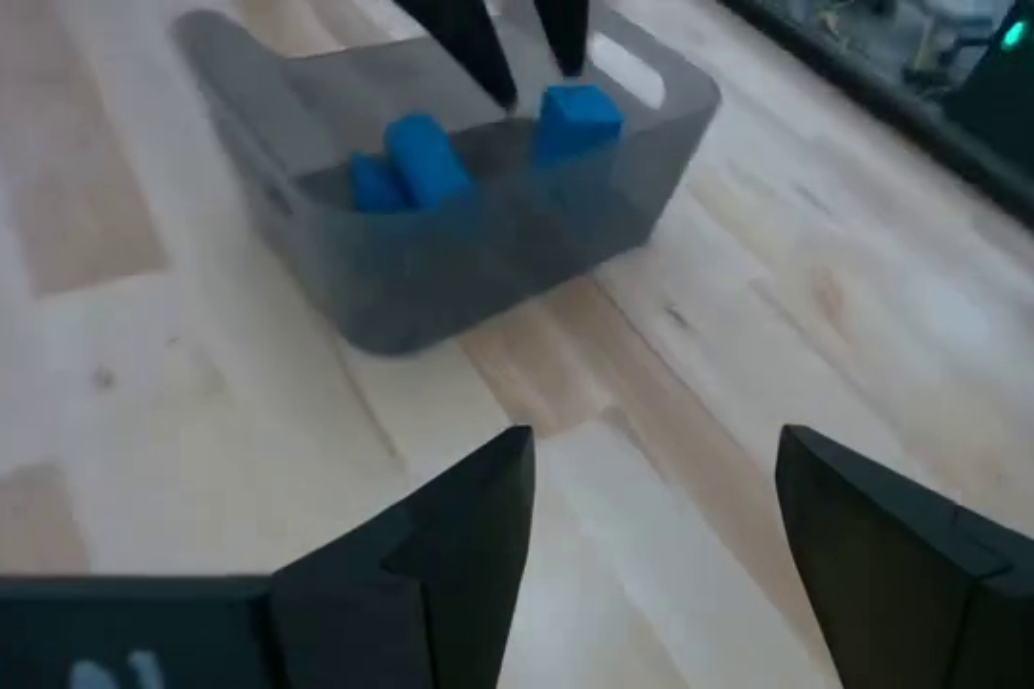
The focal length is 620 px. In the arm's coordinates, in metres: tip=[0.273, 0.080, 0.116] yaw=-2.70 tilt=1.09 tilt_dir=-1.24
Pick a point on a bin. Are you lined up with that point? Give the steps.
Bin: at (481, 259)
Going straight down, the gripper lands at: (550, 661)
Offset right in the image ≈ -0.044 m
Offset up in the image ≈ 0.134 m
Image right, in the arm's axes = (cos(yaw), sin(yaw)) = (cos(-2.70), sin(-2.70)) = (-0.904, -0.427)
Image up, in the arm's axes = (-sin(yaw), cos(yaw)) = (0.427, -0.904)
Move = offset right × image right + offset up × image up = -0.044 × (-0.904, -0.427) + 0.134 × (0.427, -0.904) = (0.097, -0.102) m
Goal = tip + move = (0.273, 0.080) + (0.097, -0.102) = (0.370, -0.022) m
Length of the move = √(0.097² + (-0.102)²) = 0.141 m
Lined up (within 0.02 m)? 0.141 ≥ 0.02, so no
